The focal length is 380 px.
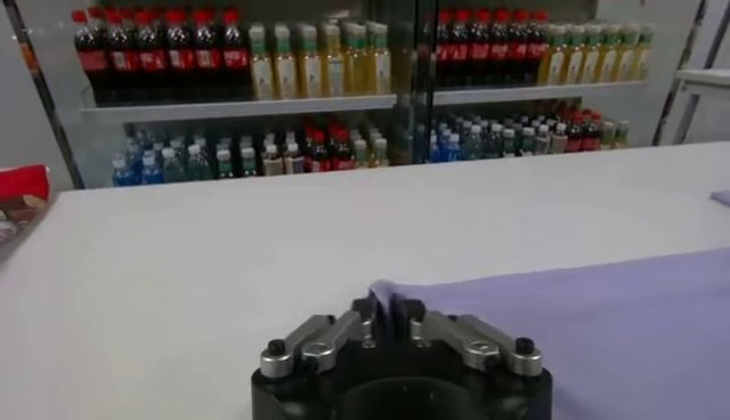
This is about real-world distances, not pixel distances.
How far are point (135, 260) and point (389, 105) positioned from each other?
40.20 inches

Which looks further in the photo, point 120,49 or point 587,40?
point 587,40

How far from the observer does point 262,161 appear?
3.973 ft

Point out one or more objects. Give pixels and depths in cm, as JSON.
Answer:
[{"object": "shirt", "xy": [594, 330], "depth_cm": 22.1}]

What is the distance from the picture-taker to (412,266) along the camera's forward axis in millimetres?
273

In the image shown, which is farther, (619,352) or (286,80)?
(286,80)

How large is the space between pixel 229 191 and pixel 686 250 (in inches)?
15.64

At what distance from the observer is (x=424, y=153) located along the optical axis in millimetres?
1196

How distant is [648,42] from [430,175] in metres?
1.439

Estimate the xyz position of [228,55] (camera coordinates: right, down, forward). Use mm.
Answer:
(-380, -445, 1039)

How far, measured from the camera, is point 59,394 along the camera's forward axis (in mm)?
182

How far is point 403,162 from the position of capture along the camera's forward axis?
1.240 meters

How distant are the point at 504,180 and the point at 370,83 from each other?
0.866m

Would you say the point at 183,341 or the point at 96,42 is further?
the point at 96,42

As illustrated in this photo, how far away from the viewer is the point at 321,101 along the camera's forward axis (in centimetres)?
111.5

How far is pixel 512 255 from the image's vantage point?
28.7 cm

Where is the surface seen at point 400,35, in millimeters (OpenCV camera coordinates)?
(104, -524, 1093)

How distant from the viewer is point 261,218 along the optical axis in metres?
0.329
